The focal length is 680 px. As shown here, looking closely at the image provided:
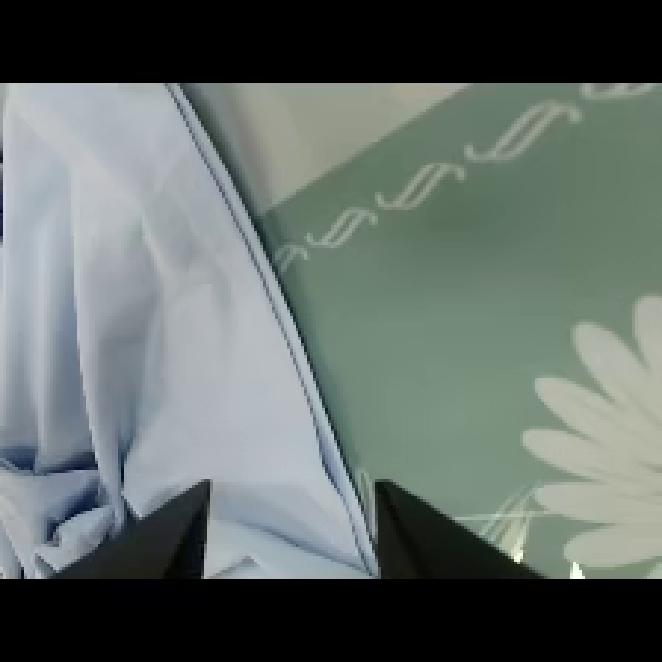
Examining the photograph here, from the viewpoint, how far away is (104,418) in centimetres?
41.5

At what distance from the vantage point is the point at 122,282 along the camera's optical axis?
0.350 m

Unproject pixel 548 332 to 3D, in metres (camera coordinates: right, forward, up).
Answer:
(0.082, 0.213, 0.011)

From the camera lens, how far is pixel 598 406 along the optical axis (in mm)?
212

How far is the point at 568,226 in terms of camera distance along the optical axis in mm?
196

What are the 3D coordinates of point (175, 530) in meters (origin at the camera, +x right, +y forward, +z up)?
(-0.026, 0.155, -0.037)

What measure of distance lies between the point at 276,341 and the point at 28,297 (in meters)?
0.197

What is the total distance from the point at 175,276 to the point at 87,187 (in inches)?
2.62

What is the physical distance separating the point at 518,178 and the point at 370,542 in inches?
6.93

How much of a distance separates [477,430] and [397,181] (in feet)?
0.303

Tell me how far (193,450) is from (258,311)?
113 millimetres

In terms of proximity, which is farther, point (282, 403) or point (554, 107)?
point (282, 403)

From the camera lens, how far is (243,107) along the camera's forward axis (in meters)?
0.254

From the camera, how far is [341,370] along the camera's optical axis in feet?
0.909

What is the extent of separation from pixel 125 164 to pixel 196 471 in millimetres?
169

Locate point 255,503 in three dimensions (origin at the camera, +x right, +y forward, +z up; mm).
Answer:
(-17, 355, -71)

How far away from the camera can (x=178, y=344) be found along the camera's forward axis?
0.341 meters

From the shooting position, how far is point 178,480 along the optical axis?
15.60 inches

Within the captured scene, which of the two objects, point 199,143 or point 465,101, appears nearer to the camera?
point 465,101

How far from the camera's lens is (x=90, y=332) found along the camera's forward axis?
15.37 inches

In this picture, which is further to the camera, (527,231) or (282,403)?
(282,403)
